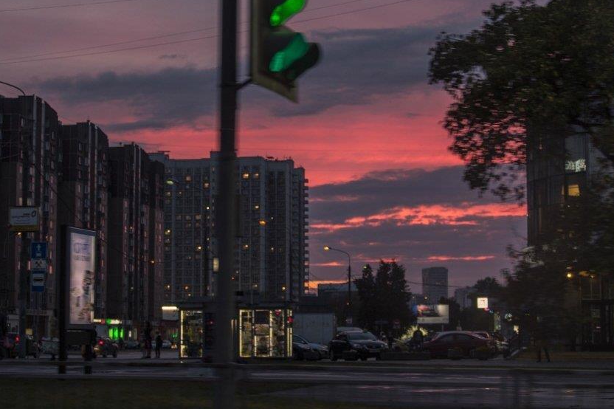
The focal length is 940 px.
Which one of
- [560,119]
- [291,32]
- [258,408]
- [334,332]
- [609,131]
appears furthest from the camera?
[334,332]

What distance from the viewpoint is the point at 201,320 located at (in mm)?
39968

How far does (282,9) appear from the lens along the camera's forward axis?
7.22 metres

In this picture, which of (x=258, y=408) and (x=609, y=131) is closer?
(x=258, y=408)

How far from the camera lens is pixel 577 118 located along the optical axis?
18.4 m

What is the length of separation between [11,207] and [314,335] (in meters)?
24.8

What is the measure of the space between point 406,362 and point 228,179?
3619 cm

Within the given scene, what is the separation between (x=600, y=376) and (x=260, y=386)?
3062 millimetres

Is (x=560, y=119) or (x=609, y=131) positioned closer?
(x=609, y=131)

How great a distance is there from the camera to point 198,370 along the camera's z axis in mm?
8719

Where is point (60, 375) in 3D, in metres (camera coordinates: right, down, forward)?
(-2.42, 1.67, 9.24)

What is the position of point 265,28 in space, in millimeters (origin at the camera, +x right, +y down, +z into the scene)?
(-320, -1349, 7203)

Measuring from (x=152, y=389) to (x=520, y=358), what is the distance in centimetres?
4295

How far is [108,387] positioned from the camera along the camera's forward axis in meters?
9.21

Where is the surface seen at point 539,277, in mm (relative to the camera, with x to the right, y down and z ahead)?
(3093, 966, 12473)

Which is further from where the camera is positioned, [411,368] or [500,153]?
[500,153]

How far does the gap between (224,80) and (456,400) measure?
136 inches

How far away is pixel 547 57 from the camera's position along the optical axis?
62.2 ft

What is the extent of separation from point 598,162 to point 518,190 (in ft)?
15.1

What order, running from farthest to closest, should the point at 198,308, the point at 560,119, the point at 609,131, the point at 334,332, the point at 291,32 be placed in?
the point at 334,332 > the point at 198,308 > the point at 560,119 > the point at 609,131 > the point at 291,32

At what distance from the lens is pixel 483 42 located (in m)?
20.4

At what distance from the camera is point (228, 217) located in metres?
7.52

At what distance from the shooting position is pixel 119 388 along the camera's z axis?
9086mm
